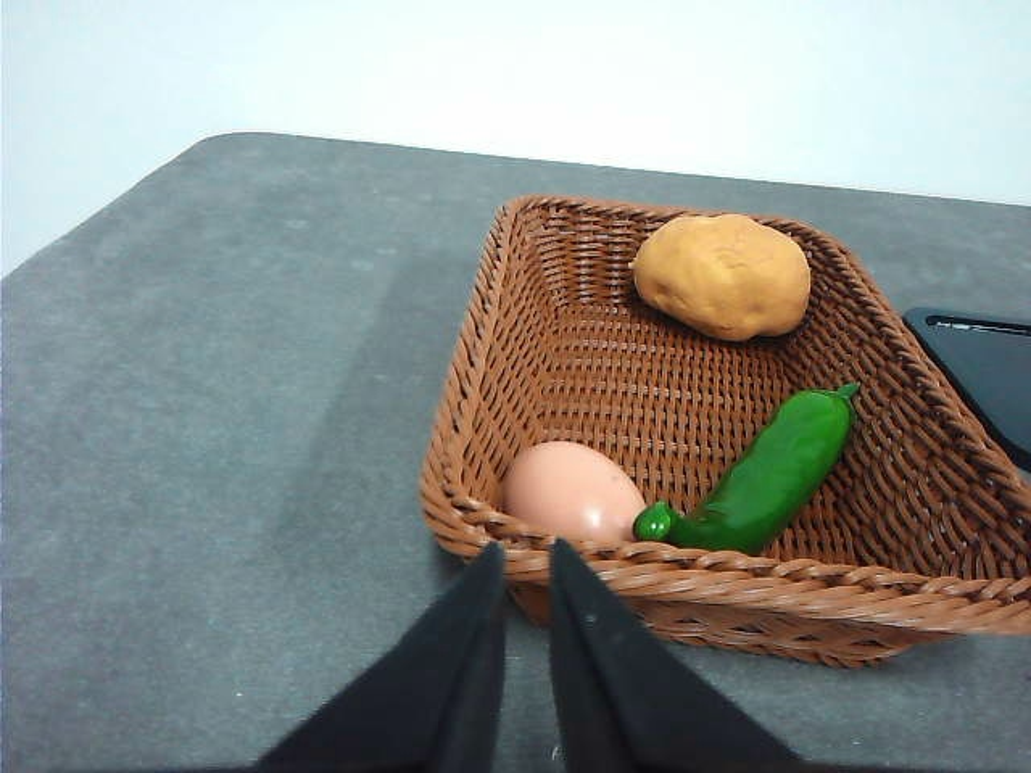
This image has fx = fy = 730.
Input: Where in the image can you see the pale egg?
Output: (571,493)
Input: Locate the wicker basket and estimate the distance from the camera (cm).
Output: (482,345), 29cm
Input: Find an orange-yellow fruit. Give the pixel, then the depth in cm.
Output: (720,276), 37cm
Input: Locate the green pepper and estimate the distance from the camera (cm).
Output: (767,475), 27cm
